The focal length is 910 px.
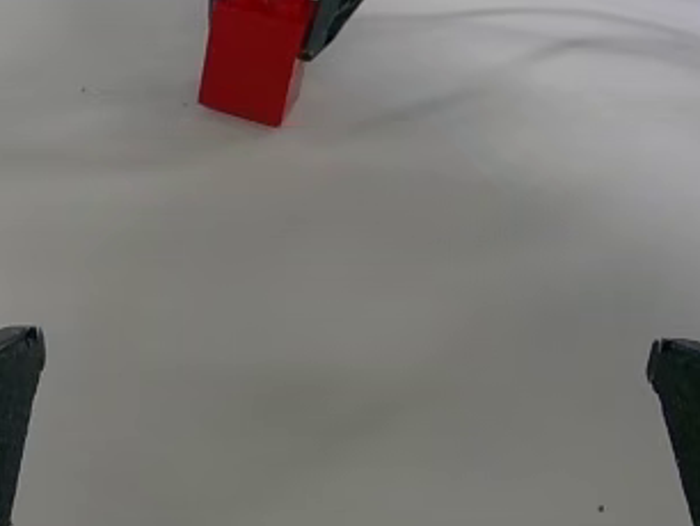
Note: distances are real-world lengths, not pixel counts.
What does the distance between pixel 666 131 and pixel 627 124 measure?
0.054 feet

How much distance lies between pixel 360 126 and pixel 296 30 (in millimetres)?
44

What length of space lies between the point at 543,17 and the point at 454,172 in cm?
16.1

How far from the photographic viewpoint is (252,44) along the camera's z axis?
1.021ft

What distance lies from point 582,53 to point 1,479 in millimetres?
380

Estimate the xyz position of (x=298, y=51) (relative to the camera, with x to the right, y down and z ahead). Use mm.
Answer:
(-18, -73, 315)

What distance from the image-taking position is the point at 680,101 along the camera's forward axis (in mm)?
399

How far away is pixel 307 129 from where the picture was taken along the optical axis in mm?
324

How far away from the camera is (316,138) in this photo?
12.65 inches

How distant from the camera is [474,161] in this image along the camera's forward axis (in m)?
0.327

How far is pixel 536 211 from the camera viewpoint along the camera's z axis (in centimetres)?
30.9

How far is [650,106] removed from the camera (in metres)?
0.389

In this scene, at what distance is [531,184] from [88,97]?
15.9cm

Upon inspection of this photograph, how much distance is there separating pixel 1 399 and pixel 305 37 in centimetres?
24.8

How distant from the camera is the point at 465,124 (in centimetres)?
34.8

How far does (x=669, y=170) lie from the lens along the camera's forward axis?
34.9cm

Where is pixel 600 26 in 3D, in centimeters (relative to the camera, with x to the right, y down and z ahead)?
(12.0, -11.4, 44.8)

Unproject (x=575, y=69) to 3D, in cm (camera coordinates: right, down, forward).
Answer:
(9.8, -8.4, 40.5)
